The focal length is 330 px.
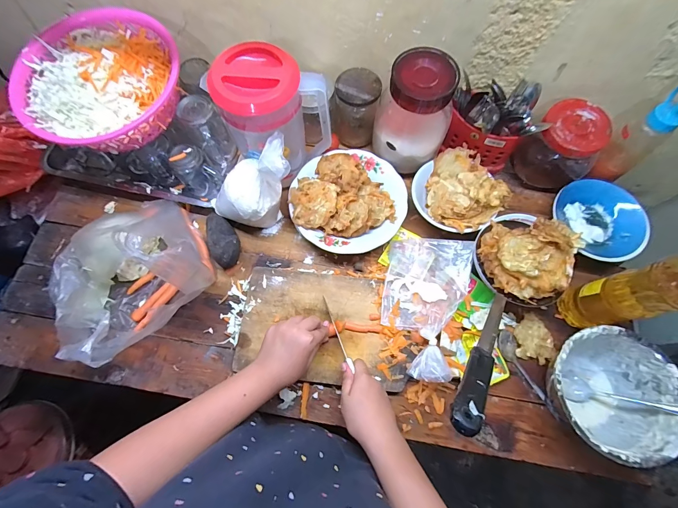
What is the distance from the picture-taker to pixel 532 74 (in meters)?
0.542

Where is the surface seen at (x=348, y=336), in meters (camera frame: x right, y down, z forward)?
(0.016, 0.138, 0.543)

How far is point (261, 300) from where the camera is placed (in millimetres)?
565

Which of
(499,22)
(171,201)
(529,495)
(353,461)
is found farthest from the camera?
(529,495)

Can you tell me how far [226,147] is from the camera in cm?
68.2

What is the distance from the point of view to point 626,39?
0.473 m

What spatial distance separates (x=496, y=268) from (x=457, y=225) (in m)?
0.096

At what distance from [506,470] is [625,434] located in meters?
0.885

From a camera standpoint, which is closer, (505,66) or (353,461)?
(353,461)

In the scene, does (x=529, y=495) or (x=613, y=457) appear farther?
(x=529, y=495)

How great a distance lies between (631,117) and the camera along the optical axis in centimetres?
57.3

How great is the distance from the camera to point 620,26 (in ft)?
1.500

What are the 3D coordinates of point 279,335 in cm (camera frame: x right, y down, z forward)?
(-8.4, 11.4, 46.0)

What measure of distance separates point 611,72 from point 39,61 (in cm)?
94.0

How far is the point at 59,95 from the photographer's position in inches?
20.19

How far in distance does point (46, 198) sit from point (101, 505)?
0.675 meters

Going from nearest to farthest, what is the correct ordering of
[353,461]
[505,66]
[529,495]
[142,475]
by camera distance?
1. [142,475]
2. [353,461]
3. [505,66]
4. [529,495]

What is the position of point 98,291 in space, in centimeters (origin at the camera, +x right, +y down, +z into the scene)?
(-39.8, 6.1, 54.2)

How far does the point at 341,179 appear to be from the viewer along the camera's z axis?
22.95 inches

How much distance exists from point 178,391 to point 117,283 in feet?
0.736

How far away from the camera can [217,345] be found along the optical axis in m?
0.547

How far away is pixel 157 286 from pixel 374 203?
41.5cm
